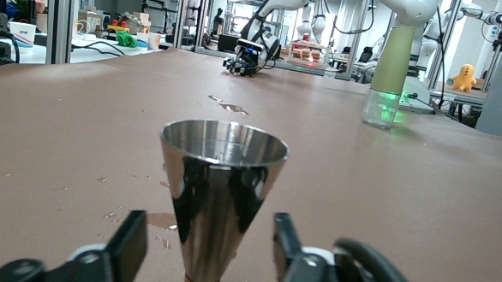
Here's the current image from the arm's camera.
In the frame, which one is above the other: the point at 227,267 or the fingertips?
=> the fingertips
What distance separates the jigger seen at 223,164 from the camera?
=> 101 mm
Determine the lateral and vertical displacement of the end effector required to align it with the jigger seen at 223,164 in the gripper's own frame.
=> 8 mm to the right, 52 mm up
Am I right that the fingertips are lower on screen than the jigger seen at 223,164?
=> yes
